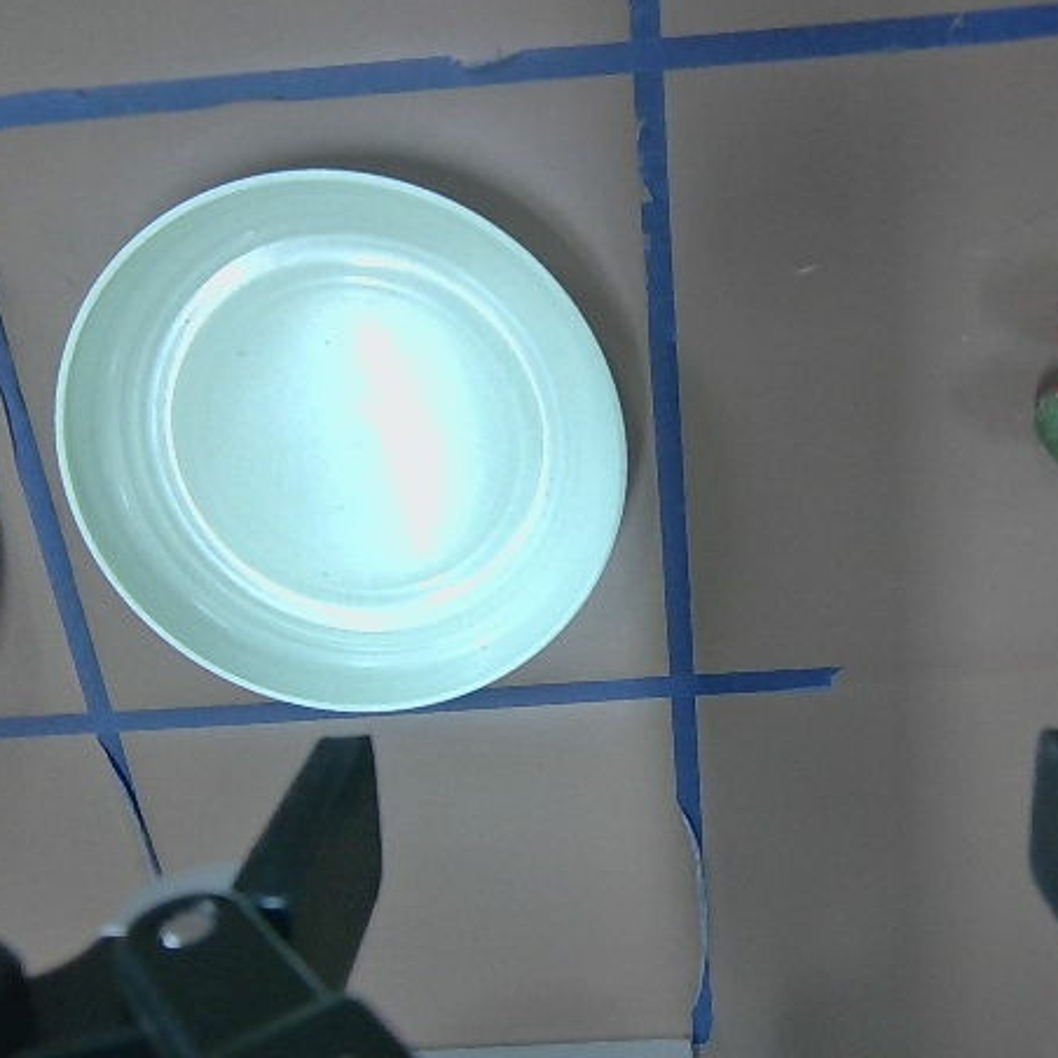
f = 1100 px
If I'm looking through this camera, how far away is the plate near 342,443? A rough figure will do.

16 in

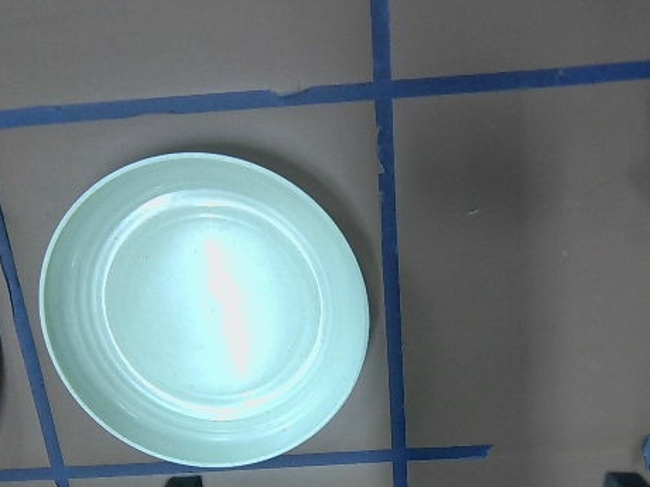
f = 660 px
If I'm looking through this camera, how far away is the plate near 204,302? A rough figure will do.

16 in

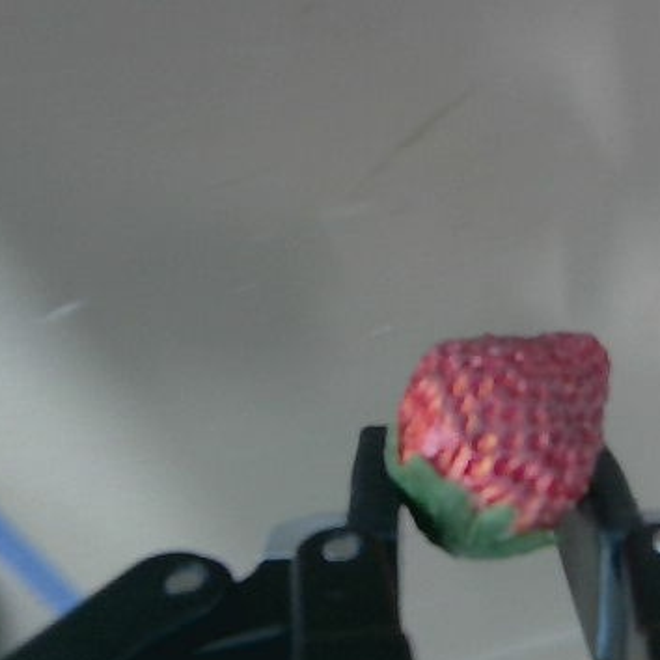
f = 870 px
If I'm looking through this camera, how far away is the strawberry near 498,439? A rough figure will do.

5 in

